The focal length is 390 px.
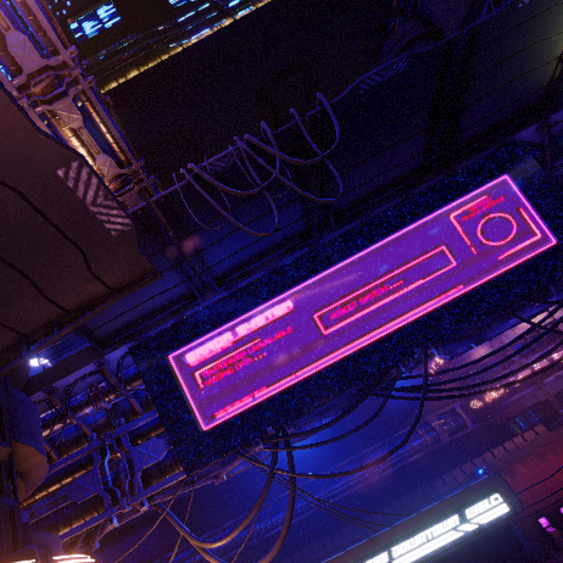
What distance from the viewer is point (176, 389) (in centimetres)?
1170

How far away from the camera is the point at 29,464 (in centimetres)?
788

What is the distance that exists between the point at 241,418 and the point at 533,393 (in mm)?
29770

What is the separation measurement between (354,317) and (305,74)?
71.2 meters

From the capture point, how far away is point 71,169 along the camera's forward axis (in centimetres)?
456

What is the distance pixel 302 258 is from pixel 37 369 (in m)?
42.6

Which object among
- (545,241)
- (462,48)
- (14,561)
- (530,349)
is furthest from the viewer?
(530,349)

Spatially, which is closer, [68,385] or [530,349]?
[68,385]

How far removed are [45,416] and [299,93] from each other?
2837 inches

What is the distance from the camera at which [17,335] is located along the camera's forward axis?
20.3ft

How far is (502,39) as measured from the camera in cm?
1112

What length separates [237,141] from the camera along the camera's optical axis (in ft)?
30.6

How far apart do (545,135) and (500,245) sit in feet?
14.5

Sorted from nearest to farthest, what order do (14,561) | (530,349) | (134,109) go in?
(14,561) → (530,349) → (134,109)

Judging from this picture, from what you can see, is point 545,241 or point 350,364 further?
point 545,241

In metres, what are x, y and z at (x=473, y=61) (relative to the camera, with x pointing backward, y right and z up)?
(-11.20, 4.92, 5.68)

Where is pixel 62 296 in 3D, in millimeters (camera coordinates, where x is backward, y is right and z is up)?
(-6071, -3605, -256)

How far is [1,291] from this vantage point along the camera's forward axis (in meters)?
5.40

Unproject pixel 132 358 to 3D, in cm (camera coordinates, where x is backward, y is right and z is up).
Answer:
(-1323, -534, -277)

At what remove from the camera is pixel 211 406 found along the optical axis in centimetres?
1158

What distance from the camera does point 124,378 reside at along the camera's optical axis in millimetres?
12836

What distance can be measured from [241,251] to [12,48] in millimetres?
9825

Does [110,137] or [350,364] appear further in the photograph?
[110,137]
